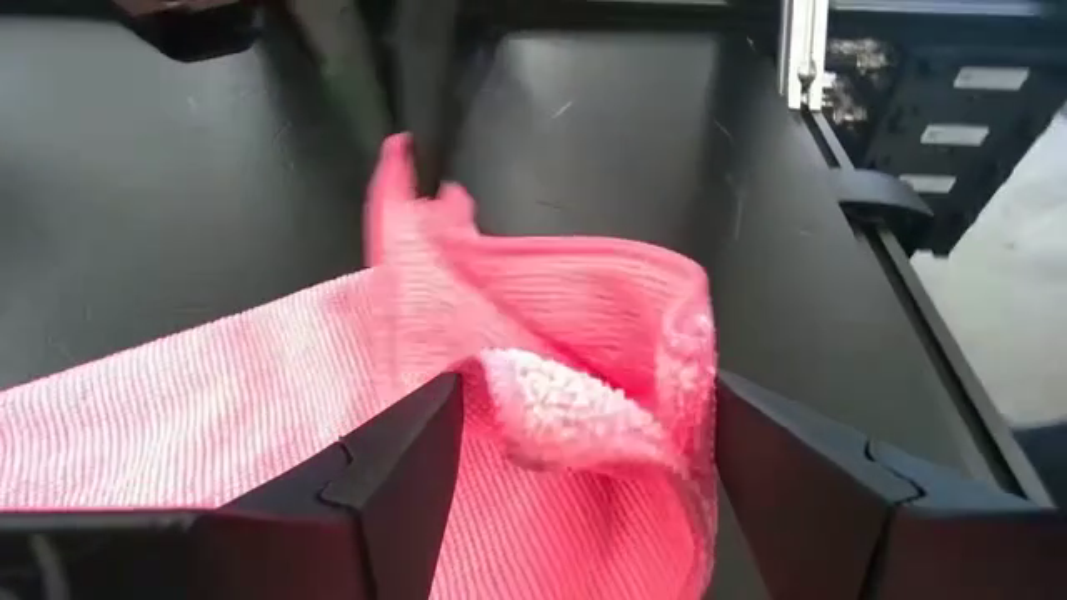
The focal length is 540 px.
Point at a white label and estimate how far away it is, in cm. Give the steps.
Location: (979, 77)
Edge pixels: (956, 79), (1026, 79)
Size in pixels = 1026 − 956 = 70 px
Actual size ≈ 4.6 cm
Depth = focal length × actual size / size in pixels = 540 × 4.6 / 70 = 35.5 cm
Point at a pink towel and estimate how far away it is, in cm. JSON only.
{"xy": [564, 319], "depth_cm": 13.0}
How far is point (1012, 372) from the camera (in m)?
1.001
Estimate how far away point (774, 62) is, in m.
0.328
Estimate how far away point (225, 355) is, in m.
0.168
